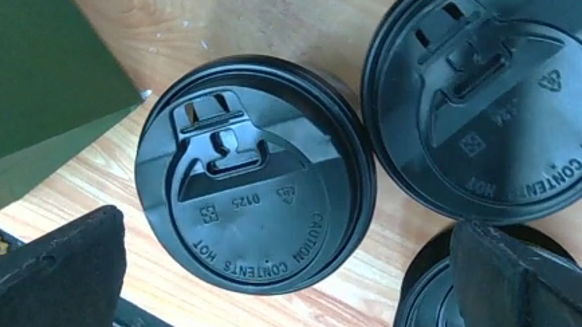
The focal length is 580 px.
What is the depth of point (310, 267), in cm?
20.3
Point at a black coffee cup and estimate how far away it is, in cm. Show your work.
Location: (254, 169)
Edge pixels: (201, 67), (310, 285)
Apparent size = √((310 − 201)² + (285 − 67)²) = 244 px
True size ≈ 8.6 cm
Distance = focal length × true size ÷ apparent size = 580 × 8.6 ÷ 244 = 20.4 cm
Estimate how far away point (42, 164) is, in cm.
27.6
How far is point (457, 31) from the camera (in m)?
0.17
